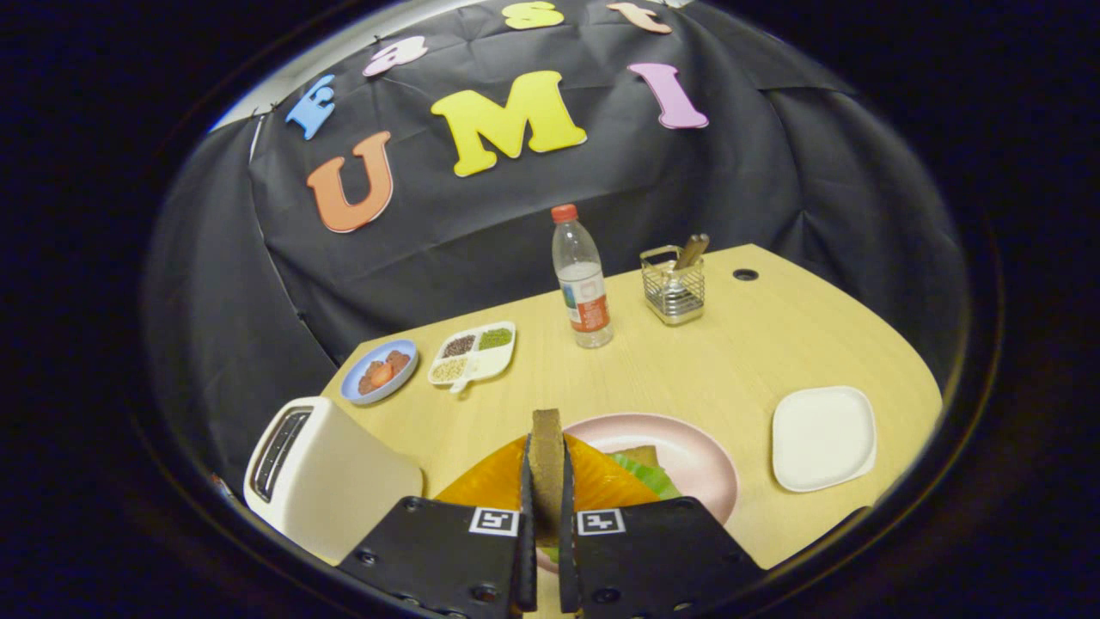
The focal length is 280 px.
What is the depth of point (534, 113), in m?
0.504
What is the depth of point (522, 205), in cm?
62.4
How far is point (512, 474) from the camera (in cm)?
9.5
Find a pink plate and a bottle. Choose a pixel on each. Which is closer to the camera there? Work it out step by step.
Pink plate: at (697, 462), depth ≈ 19.1 cm
Bottle: at (578, 269), depth ≈ 34.0 cm
Depths: 19.1 < 34.0
Answer: pink plate
